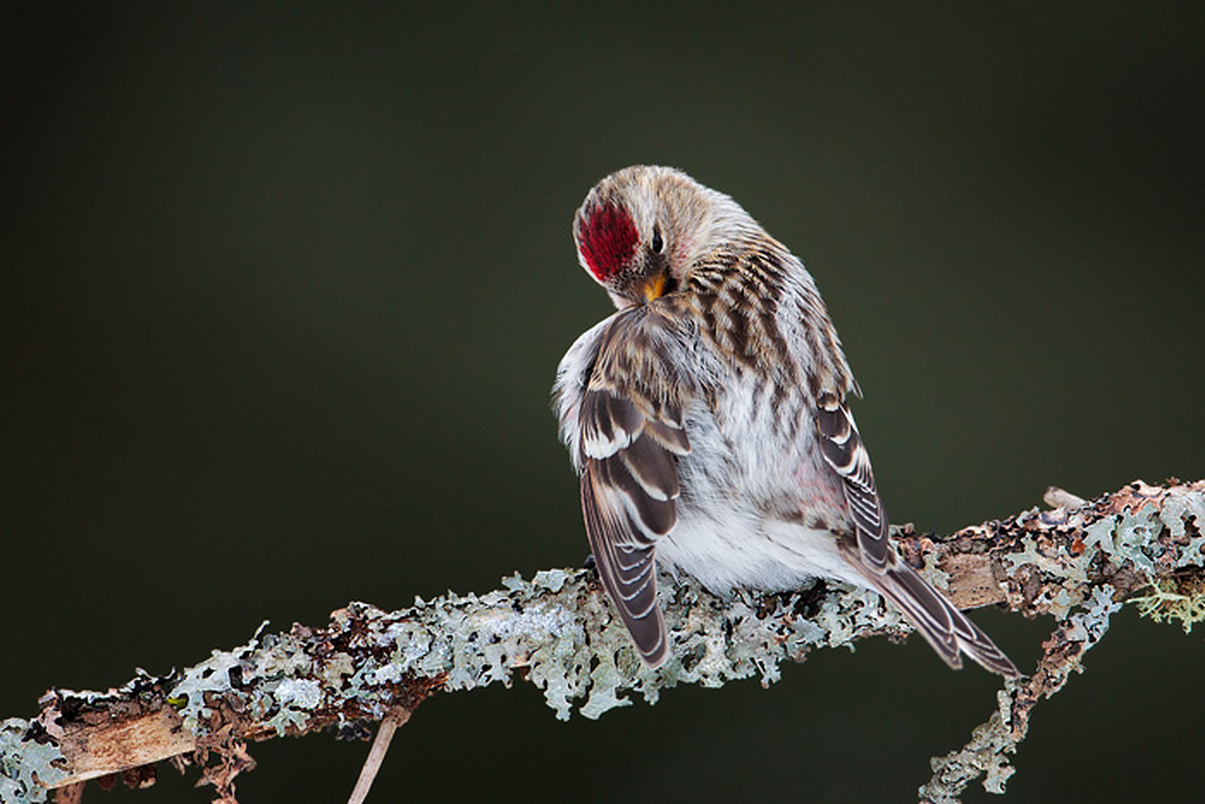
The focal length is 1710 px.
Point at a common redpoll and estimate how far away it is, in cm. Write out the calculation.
Pixel: (720, 417)
Edge pixels: (603, 179), (951, 665)
Apparent span = √((951 - 603)² + (665 - 179)²) = 598 px
Physical span ≈ 11.2 cm
Depth = focal length · physical span / apparent span = 1710 · 11.2 / 598 = 32.0 cm
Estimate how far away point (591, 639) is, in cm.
30.5
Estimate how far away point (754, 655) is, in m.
0.30
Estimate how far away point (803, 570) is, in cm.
30.8
